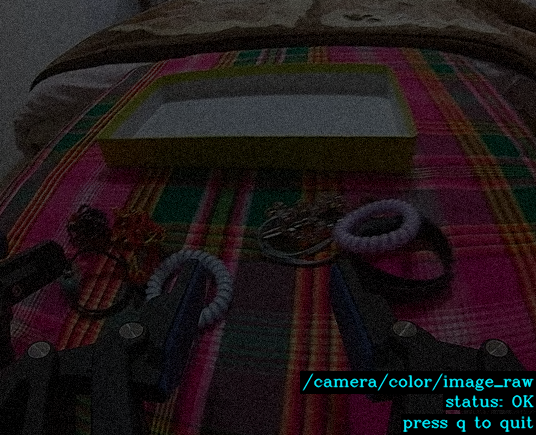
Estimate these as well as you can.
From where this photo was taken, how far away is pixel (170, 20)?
About 86.1 centimeters
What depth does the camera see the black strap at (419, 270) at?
About 17.5 centimeters
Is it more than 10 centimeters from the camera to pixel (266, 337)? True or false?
True
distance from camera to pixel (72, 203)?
About 25.7 centimeters
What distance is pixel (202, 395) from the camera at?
About 13.9 centimeters
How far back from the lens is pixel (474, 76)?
About 33.9 centimeters
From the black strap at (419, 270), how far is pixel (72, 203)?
About 28.4 centimeters
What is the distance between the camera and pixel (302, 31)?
About 56.7 centimeters
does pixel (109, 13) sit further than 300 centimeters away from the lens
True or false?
False
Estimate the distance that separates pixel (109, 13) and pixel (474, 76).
About 230.2 centimeters
